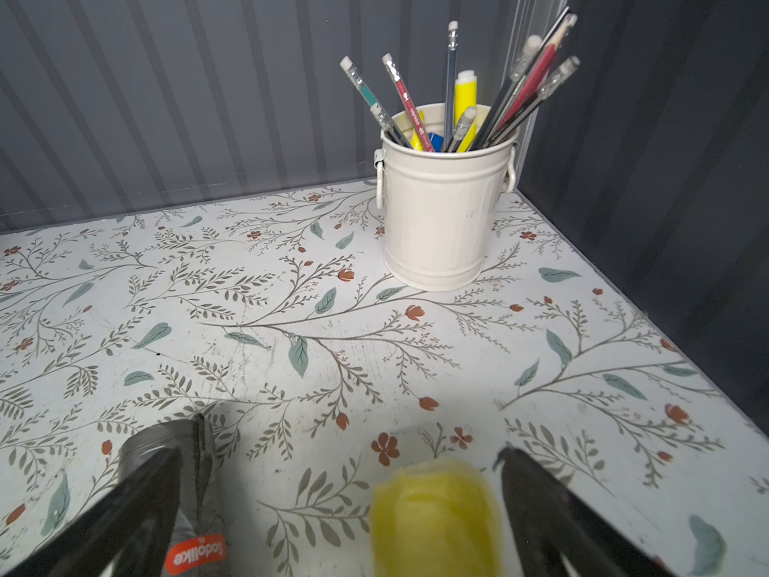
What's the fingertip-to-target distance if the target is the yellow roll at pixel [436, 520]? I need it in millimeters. about 67 mm
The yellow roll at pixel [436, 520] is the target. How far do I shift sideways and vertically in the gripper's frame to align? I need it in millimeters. 38 mm right and 53 mm down
